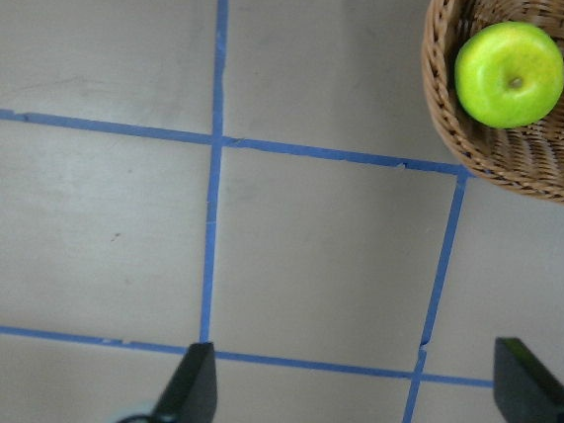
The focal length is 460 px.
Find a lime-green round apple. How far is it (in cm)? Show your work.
Pixel: (510, 64)
Edge pixels: (455, 74), (563, 74)
Size in pixels = 563 - 455 = 108 px
True size ≈ 7.9 cm
Depth = focal length · true size / size in pixels = 460 · 7.9 / 108 = 33.6 cm
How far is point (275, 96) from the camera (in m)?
0.418
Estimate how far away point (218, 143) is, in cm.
43.1
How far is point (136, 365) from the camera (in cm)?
50.6
